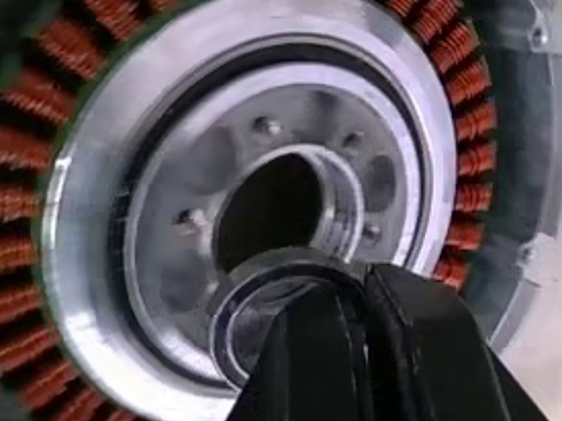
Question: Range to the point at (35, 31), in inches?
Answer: 3.6 in

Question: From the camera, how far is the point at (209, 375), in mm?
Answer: 112 mm

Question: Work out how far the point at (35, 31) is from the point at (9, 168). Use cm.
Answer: 1.6 cm

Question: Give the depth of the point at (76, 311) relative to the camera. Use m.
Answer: 0.100 m

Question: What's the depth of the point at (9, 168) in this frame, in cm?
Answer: 9.3 cm

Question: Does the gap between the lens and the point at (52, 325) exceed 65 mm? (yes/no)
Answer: yes

